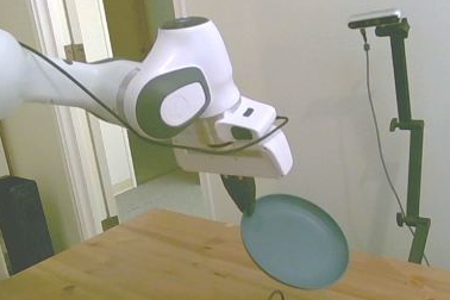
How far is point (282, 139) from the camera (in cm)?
68.8
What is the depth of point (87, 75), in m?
0.641
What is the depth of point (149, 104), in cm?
57.6
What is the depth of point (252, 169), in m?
0.718
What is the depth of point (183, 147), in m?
0.765
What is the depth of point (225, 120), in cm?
66.6
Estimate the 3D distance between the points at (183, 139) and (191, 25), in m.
0.206
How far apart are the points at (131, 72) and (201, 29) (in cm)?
10.7
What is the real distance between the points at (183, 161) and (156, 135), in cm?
19.0
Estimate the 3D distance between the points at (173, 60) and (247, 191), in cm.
26.6
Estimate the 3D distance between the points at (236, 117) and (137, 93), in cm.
15.6
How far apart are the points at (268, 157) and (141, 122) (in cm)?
20.1
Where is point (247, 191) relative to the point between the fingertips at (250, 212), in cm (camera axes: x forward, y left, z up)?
-4.6, 0.8, 4.1
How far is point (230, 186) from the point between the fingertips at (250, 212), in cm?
6.8
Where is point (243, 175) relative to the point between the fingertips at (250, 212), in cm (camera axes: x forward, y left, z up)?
-6.5, 1.5, 6.7
